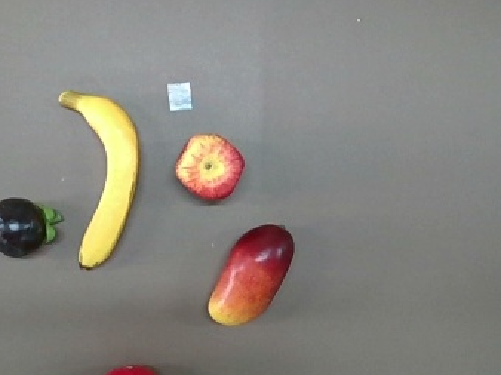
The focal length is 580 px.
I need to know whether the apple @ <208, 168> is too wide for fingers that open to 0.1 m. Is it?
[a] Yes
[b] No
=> [b] No
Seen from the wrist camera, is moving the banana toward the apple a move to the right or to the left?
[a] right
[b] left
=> [a] right
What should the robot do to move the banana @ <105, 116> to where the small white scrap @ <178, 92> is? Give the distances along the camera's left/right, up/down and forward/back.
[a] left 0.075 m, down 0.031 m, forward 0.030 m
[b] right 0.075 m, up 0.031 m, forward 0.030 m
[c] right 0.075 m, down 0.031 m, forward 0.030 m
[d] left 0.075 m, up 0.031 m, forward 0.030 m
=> [b] right 0.075 m, up 0.031 m, forward 0.030 m
